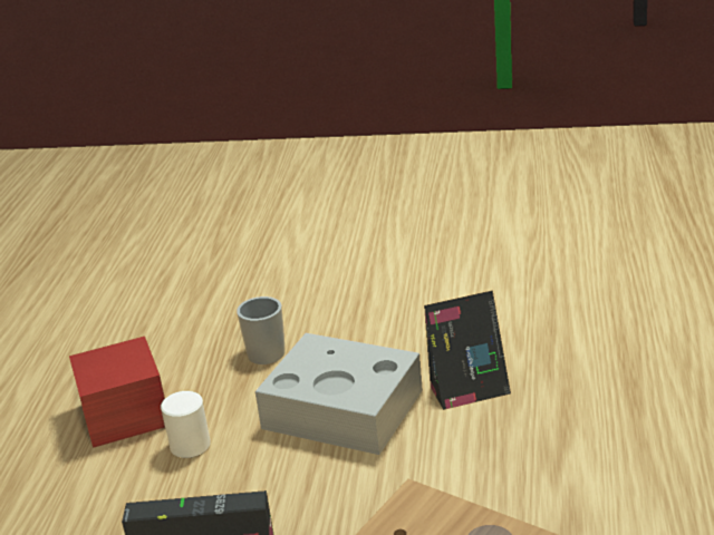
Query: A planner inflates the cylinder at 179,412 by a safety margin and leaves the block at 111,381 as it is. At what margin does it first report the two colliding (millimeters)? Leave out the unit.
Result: 15
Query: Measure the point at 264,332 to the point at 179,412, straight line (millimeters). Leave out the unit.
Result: 103
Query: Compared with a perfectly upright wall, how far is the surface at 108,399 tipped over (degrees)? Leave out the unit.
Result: 0
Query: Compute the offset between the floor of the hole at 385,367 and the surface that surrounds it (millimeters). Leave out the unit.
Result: 7
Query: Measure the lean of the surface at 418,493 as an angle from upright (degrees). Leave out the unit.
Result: 90
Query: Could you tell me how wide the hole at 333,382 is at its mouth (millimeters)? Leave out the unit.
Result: 26
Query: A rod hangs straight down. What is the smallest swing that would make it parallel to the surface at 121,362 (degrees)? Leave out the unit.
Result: 90
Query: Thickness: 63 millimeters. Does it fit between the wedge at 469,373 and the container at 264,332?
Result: yes
